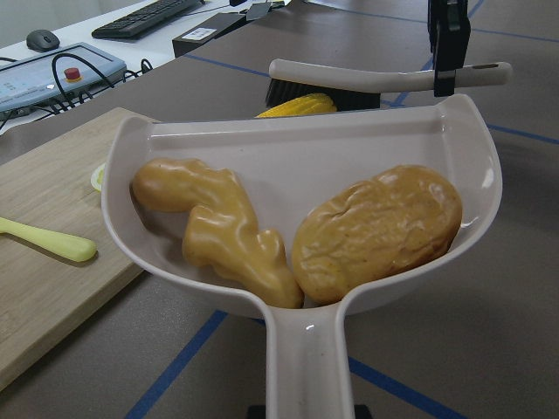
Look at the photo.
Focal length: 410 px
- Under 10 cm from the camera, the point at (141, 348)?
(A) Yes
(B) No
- B
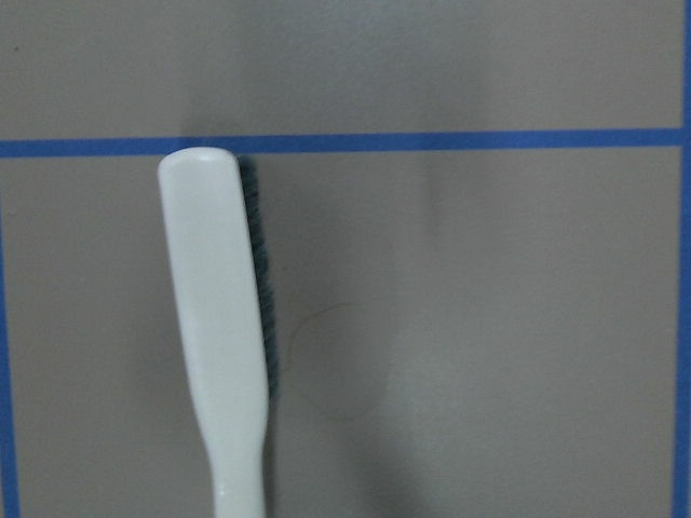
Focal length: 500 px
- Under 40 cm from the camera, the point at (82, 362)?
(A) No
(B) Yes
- B
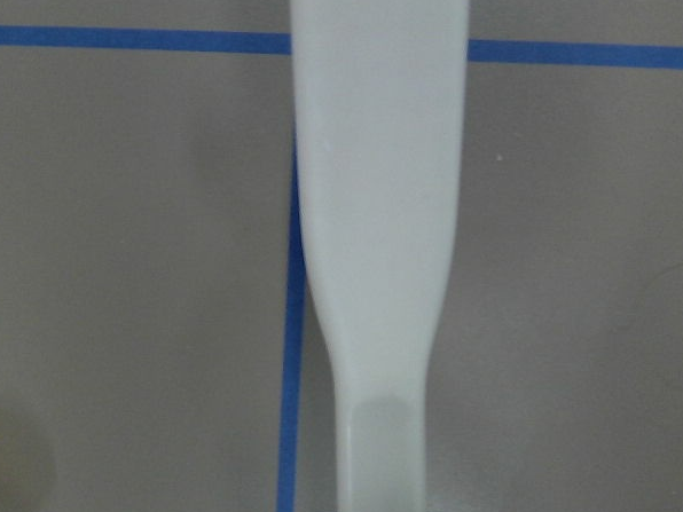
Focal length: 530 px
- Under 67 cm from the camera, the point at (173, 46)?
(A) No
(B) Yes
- B
